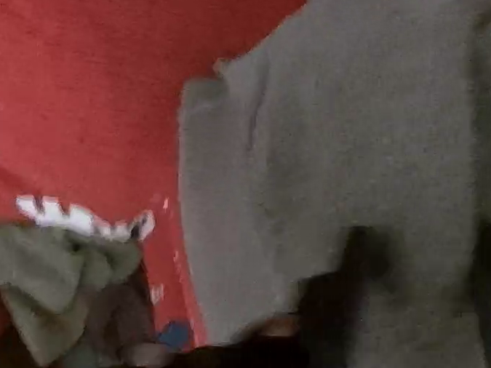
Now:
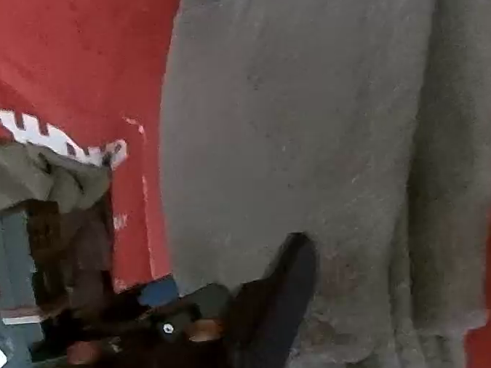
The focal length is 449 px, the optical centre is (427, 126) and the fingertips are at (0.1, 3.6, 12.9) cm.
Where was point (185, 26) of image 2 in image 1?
[192, 118]
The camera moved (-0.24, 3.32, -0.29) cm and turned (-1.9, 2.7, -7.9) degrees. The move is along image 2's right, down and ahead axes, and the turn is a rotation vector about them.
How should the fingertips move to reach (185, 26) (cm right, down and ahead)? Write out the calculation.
In image 1: (192, 118)
Lens distortion: too large to triangulate
Depth by eye ≈ 28.5 cm
Right of the camera ≈ -17.5 cm
Down from the camera ≈ -7.2 cm
From the fingertips = (right, down, depth) - fingertips = (-17.5, -7.2, 28.5) - (0.1, 3.6, 12.9) = (-17.6, -10.8, 15.6) cm
Would closing now pinch that exact spot? no
